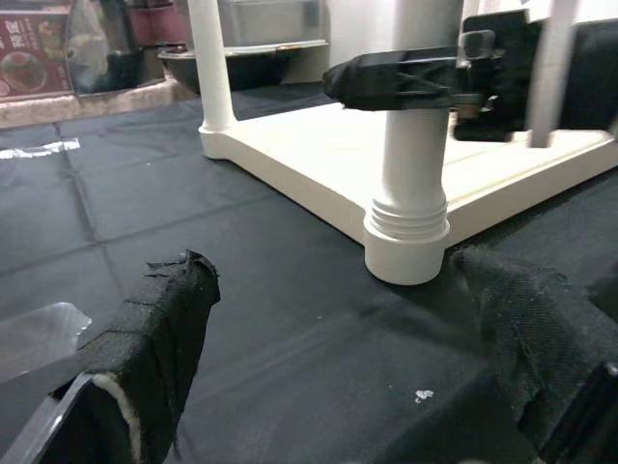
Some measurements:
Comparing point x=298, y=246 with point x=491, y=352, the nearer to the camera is point x=491, y=352.
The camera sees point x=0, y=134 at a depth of 26 in.
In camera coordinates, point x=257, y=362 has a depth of 8 in.
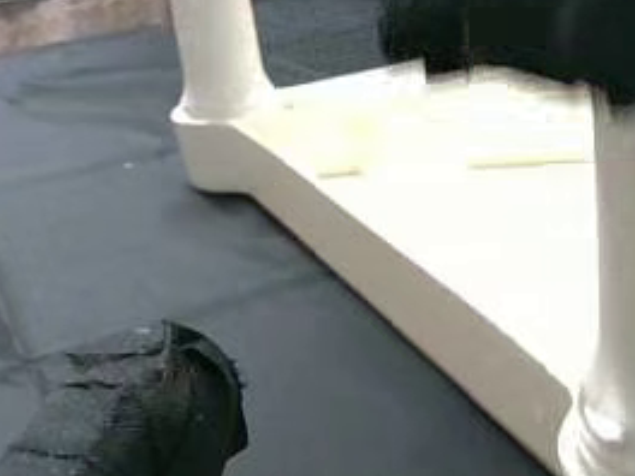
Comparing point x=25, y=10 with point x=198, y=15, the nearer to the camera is point x=198, y=15.
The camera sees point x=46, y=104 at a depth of 26 in.
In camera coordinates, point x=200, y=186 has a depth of 19 in.
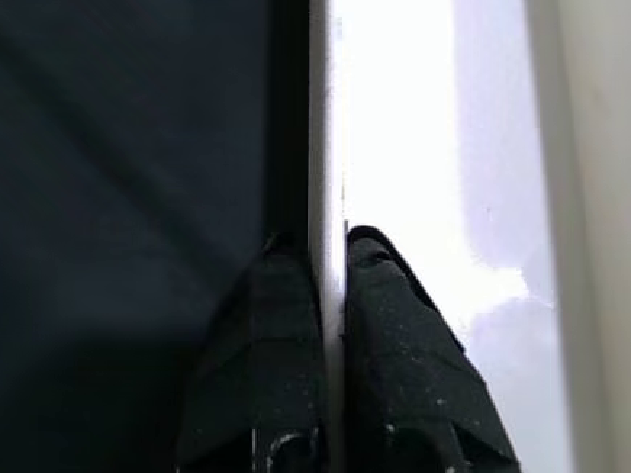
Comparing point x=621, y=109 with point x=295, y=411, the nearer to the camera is point x=295, y=411.
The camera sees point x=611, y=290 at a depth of 6 in.
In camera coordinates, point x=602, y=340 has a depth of 6 in.
